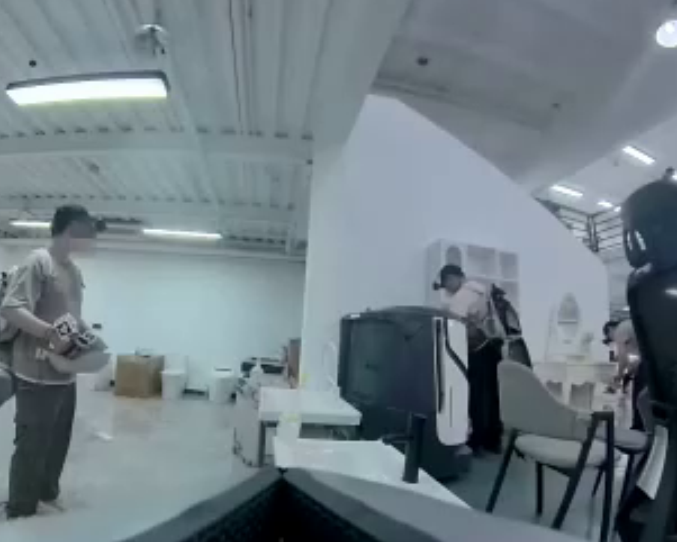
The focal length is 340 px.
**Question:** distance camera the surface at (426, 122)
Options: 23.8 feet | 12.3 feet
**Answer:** 12.3 feet

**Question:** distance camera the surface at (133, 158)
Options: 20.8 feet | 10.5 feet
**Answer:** 10.5 feet

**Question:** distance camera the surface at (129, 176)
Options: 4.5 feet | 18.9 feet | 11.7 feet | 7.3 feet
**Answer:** 11.7 feet

